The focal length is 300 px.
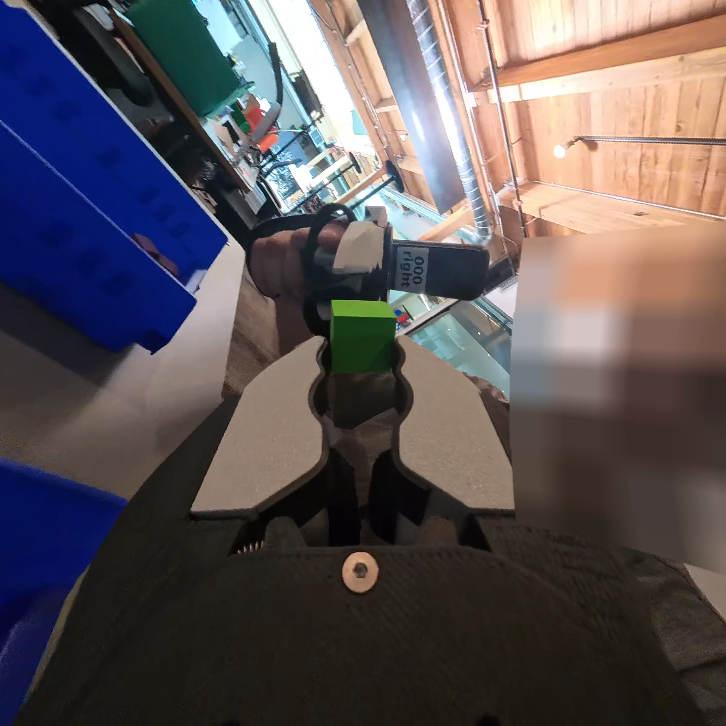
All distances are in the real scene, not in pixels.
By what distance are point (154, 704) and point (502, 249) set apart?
523.8 cm

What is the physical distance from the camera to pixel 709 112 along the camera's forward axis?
2.03m

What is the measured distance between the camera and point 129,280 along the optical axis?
24.1cm

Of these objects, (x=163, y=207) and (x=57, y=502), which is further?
(x=163, y=207)

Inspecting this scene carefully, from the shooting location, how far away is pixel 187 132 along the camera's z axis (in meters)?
1.49

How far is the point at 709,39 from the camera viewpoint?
5.426 feet

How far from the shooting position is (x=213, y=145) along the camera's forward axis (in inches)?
58.39

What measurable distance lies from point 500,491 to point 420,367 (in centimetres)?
4.9

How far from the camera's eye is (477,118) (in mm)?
3685

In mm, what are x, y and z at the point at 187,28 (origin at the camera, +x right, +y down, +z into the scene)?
(-768, -1461, 1331)

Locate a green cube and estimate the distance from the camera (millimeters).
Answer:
(361, 340), 122 millimeters

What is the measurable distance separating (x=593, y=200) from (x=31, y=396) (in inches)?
168.36

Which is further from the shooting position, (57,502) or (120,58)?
(120,58)

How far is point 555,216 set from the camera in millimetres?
3321

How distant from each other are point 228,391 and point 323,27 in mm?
6173

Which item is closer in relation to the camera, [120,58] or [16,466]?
[16,466]

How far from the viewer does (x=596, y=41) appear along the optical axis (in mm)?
2363

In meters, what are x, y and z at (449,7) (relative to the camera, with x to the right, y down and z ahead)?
(0.890, -3.663, 3.137)

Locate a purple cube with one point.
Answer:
(151, 251)
